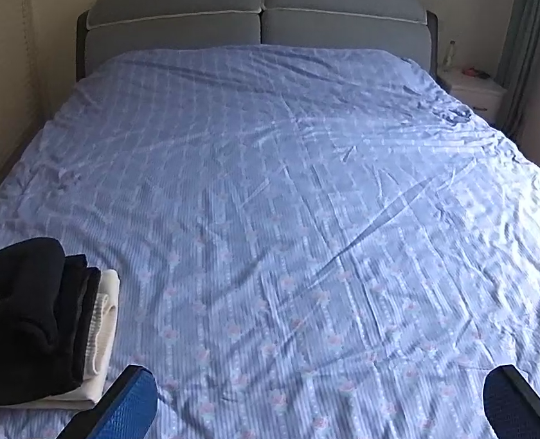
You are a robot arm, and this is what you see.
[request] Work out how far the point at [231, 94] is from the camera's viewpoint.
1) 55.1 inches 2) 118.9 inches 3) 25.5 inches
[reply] 1)
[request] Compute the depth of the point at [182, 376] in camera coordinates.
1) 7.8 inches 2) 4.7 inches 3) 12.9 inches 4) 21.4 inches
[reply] 4)
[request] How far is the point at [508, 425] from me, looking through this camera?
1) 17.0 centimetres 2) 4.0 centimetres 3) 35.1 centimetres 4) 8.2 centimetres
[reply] 4)
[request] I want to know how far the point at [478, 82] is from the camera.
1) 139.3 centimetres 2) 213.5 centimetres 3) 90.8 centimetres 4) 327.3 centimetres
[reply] 2)
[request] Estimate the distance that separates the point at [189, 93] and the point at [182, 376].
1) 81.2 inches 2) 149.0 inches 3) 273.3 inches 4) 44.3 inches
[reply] 4)
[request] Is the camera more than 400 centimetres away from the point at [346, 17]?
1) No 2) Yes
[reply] 1)
